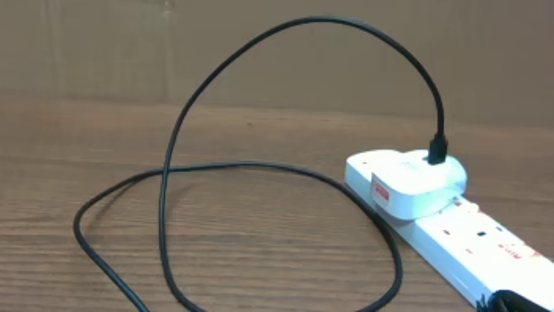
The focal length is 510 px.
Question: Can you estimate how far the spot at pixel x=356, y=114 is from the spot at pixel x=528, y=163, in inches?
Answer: 7.5

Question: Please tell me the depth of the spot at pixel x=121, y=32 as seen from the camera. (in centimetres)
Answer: 60.6

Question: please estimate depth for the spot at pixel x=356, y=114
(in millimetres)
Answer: 632

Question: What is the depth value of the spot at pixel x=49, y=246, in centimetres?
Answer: 38.7

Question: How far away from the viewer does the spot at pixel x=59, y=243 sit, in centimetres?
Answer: 39.1

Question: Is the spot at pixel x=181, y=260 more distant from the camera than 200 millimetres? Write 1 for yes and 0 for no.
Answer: 1

